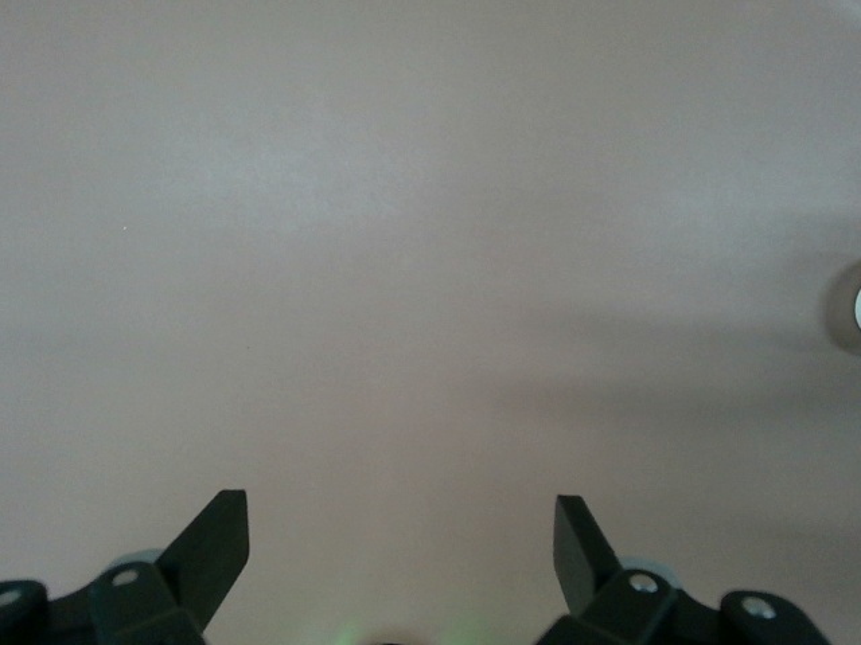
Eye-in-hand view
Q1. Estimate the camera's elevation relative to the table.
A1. The camera is 622 mm above the table.

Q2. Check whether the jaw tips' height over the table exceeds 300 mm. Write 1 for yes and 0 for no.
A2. 1

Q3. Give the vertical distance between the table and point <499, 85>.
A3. Point <499, 85> is 0 mm above the table.

